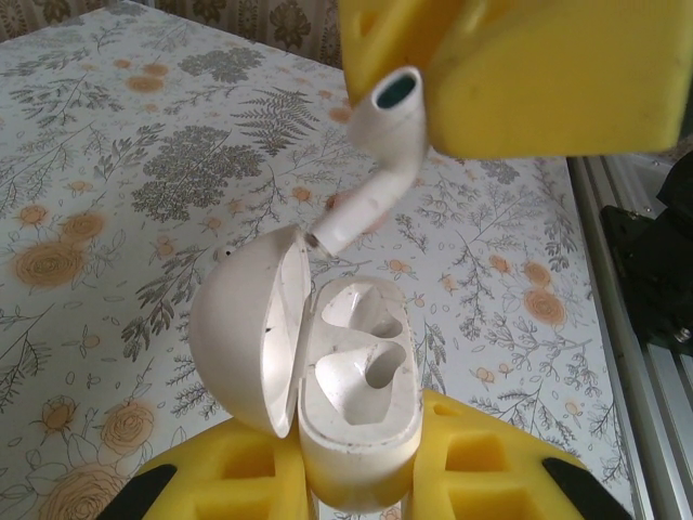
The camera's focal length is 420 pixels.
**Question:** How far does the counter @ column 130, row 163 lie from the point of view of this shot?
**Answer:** roughly 39.2 centimetres

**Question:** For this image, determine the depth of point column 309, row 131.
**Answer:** roughly 49.6 centimetres

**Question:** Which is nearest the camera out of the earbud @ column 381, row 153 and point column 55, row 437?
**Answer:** the earbud @ column 381, row 153

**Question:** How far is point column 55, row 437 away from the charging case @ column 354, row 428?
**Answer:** roughly 24.3 centimetres

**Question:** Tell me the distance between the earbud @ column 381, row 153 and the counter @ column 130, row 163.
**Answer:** roughly 39.6 centimetres

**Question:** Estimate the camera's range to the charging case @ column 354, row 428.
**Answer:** roughly 6.2 centimetres

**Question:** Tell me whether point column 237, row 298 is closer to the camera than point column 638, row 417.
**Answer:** yes

